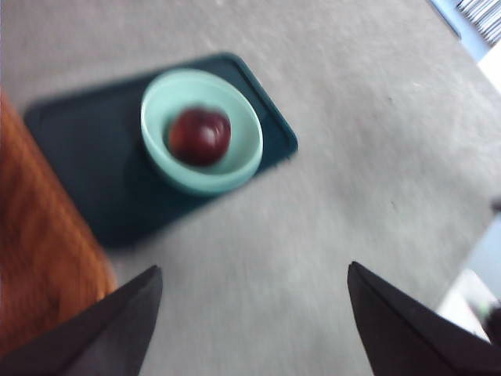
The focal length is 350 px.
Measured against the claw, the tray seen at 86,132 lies left.
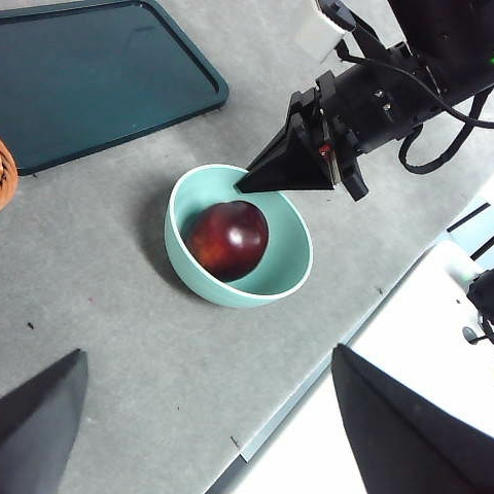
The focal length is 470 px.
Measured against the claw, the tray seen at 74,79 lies left.
